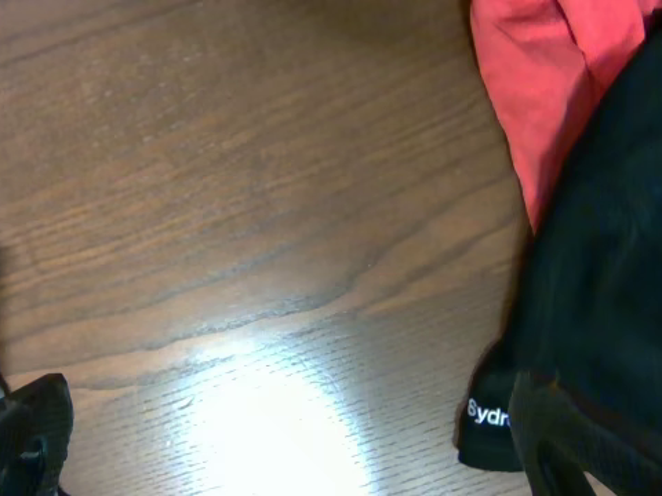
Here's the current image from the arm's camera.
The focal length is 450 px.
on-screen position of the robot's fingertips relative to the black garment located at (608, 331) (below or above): below
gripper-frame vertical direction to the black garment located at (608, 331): down
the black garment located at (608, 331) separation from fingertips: 0.227 meters
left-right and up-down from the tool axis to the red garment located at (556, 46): 0.137 meters right; 0.070 meters up
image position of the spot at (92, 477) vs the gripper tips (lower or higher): lower
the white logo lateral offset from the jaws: 0.117 meters right
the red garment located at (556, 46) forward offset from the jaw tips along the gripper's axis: 0.178 meters
